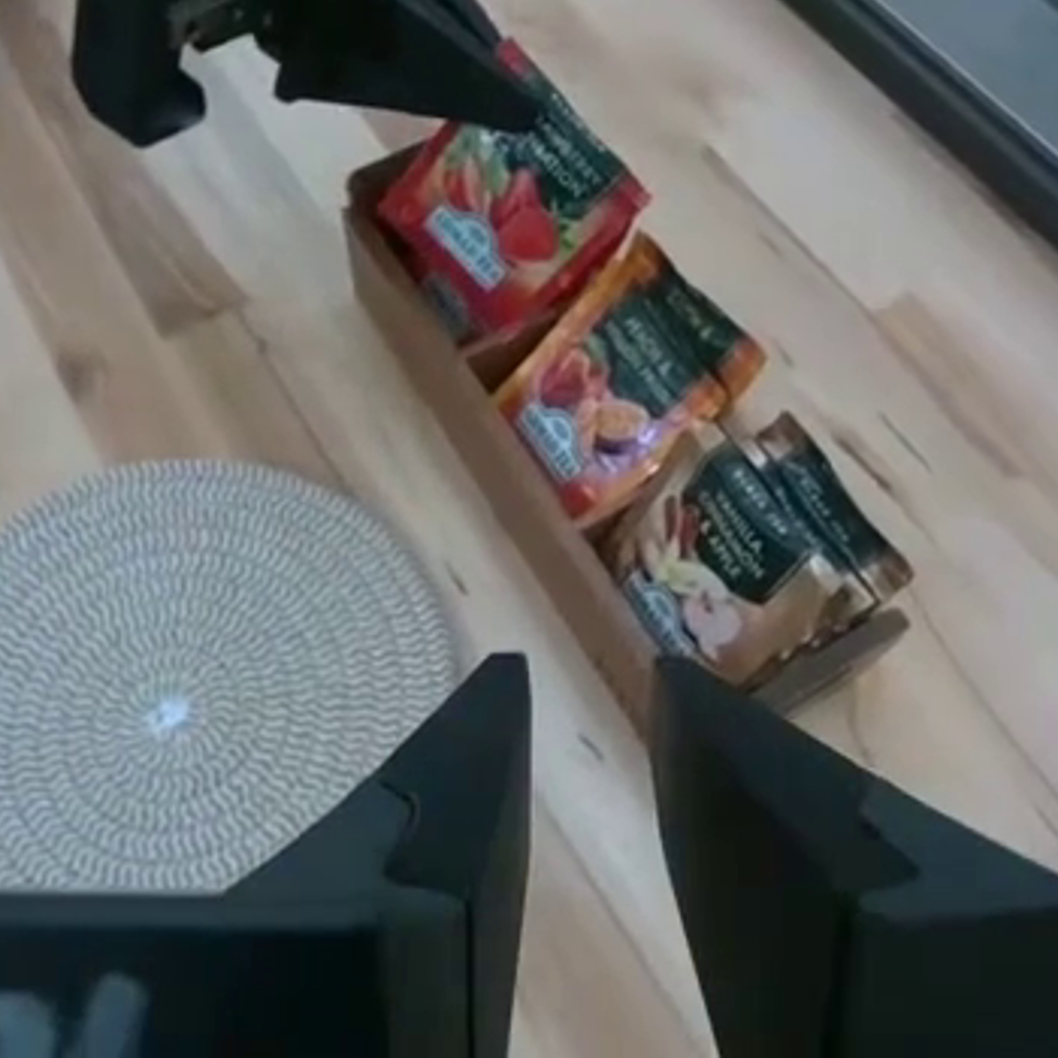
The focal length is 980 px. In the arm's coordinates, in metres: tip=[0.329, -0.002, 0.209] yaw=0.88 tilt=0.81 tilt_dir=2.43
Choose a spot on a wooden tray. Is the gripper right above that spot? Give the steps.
Wooden tray: at (563, 560)
Going straight down, the gripper lands at: (519, 890)
Offset right in the image ~ 0.015 m
Offset up in the image ~ 0.103 m
Image right, in the arm's axes = (cos(yaw), sin(yaw)) = (cos(0.88), sin(0.88)) = (0.637, 0.771)
Image up, in the arm's axes = (-sin(yaw), cos(yaw)) = (-0.771, 0.637)
Move = offset right * image right + offset up * image up = 0.015 * (0.637, 0.771) + 0.103 * (-0.771, 0.637) = (-0.070, 0.077) m
Target = tip + move = (0.329, -0.002) + (-0.070, 0.077) = (0.259, 0.075) m
Length of the move = sqrt((-0.070)**2 + 0.077**2) = 0.104 m
Lined up (within 0.02 m)? 0.104 >= 0.02, so no
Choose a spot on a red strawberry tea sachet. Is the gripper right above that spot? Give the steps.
Red strawberry tea sachet: at (509, 207)
Going straight down, the gripper lands at: (519, 890)
Offset right in the image ~ -0.004 m
Offset up in the image ~ 0.213 m
Image right, in the arm's axes = (cos(yaw), sin(yaw)) = (cos(0.88), sin(0.88)) = (0.637, 0.771)
Image up, in the arm's axes = (-sin(yaw), cos(yaw)) = (-0.771, 0.637)
Move = offset right * image right + offset up * image up = -0.004 * (0.637, 0.771) + 0.213 * (-0.771, 0.637) = (-0.167, 0.133) m
Target = tip + move = (0.329, -0.002) + (-0.167, 0.133) = (0.162, 0.131) m
Length of the move = sqrt((-0.167)**2 + 0.133**2) = 0.213 m
Lined up (within 0.02 m)? 0.213 >= 0.02, so no
